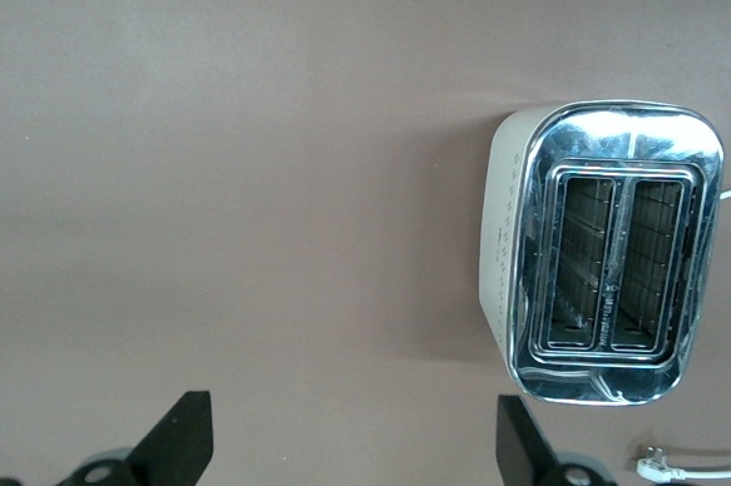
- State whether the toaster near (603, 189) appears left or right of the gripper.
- right
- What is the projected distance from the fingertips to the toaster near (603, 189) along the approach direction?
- 22.8 cm
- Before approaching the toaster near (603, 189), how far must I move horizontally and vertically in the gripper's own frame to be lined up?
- right 18.2 cm / up 6.5 cm
